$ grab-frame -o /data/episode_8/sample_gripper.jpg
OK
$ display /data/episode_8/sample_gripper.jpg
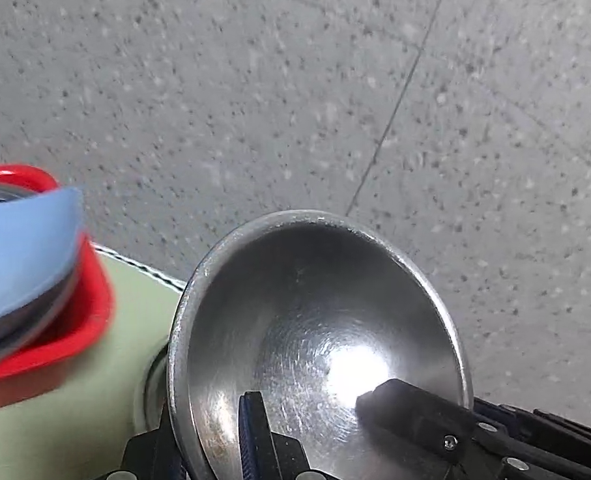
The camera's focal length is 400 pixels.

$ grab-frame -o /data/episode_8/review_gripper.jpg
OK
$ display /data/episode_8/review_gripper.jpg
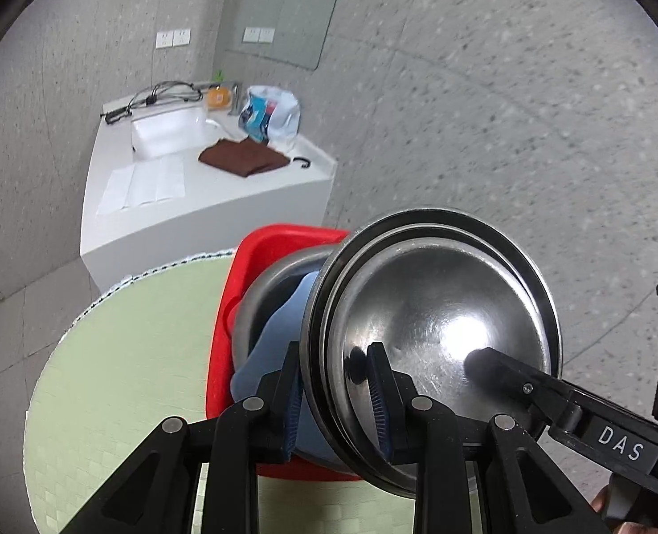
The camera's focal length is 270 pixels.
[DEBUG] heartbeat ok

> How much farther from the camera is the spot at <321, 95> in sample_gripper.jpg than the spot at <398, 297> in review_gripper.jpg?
32.6 cm
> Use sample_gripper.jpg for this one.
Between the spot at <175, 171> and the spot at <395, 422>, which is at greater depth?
the spot at <175, 171>
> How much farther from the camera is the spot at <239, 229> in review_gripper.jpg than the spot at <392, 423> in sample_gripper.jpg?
46.5 cm
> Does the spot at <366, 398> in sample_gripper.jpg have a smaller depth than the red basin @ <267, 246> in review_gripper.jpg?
yes
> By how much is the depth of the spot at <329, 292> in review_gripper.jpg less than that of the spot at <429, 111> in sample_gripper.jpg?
32.2 cm
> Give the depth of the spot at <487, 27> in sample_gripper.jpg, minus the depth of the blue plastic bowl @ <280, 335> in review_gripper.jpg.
19.8 cm
